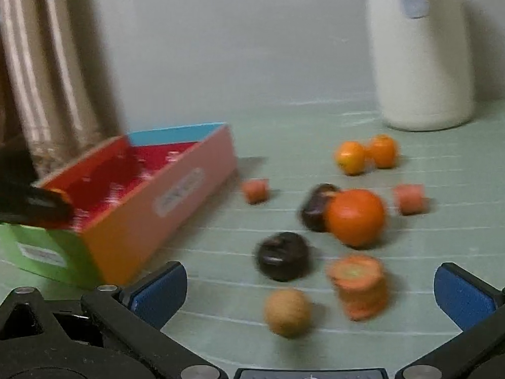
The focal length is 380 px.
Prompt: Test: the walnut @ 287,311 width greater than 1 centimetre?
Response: yes

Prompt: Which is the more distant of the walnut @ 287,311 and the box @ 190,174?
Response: the box

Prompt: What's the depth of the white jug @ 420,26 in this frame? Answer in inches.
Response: roughly 15.4 inches

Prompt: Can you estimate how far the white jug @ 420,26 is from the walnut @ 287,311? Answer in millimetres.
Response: roughly 340 millimetres

